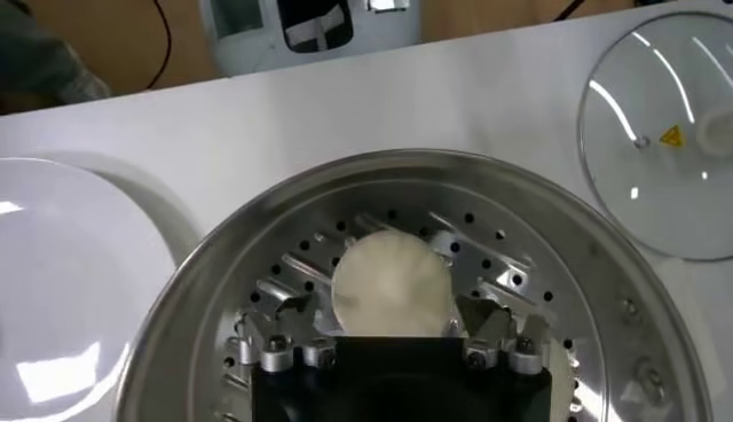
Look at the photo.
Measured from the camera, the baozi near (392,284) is 24 centimeters away.
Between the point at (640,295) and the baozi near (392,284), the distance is 14 centimeters.
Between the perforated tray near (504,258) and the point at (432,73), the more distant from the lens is the point at (432,73).
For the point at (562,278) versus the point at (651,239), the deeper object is the point at (651,239).
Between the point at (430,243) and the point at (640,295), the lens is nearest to the point at (640,295).
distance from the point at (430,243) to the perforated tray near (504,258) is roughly 5 centimeters
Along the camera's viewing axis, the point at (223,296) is 24 centimeters out.
